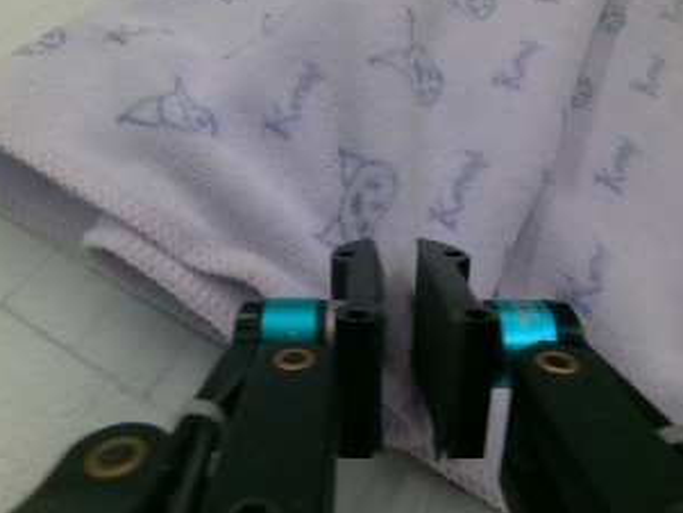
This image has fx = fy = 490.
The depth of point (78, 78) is 129 millimetres.
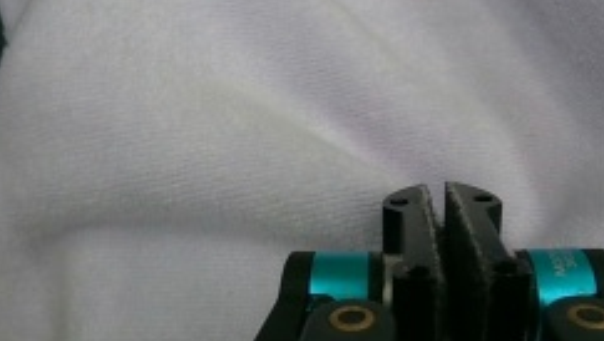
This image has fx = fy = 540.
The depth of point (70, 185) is 150 millimetres.
